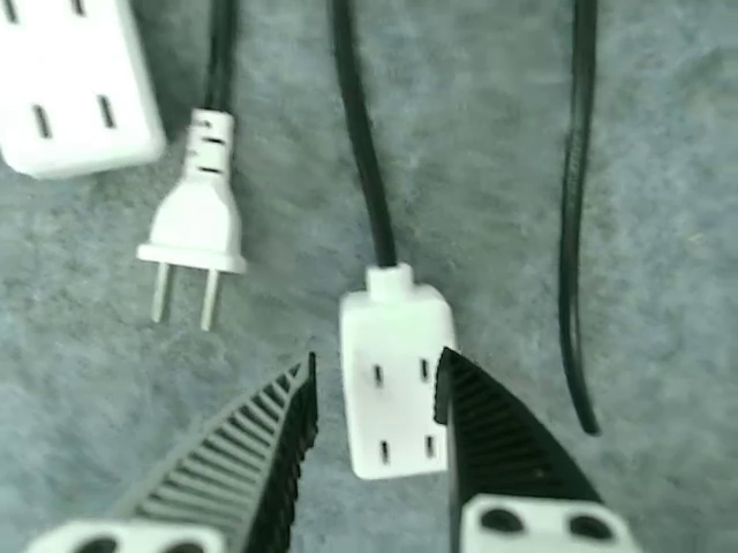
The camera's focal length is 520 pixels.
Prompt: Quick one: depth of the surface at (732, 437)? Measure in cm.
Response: About 18.2 centimeters.

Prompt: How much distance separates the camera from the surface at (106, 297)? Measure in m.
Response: 0.138 meters.

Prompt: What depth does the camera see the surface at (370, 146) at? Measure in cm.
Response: The surface at (370, 146) sits about 13.6 centimeters away.

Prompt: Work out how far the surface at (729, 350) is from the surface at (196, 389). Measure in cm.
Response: It's about 17.0 centimeters.

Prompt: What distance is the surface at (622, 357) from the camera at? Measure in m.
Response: 0.167 meters, roughly.

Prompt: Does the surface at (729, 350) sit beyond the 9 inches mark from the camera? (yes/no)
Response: no

